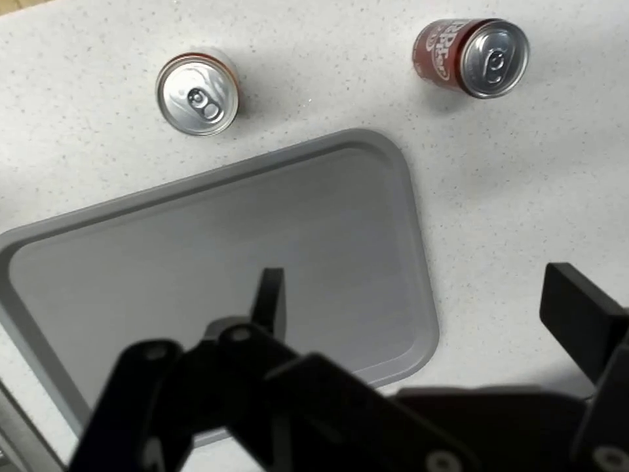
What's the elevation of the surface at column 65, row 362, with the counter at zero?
Its height is 0 millimetres.
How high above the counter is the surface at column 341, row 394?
Its height is 380 millimetres.
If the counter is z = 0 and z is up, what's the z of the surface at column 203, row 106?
It's 103 millimetres up.
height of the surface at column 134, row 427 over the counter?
It's 378 millimetres up.
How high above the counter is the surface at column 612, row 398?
Its height is 391 millimetres.
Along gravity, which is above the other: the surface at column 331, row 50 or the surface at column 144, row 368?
The surface at column 144, row 368 is higher.
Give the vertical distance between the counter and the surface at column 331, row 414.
It's 384 millimetres up.
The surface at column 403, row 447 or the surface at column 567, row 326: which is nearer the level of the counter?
It's the surface at column 567, row 326.
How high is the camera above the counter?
It's 446 millimetres up.
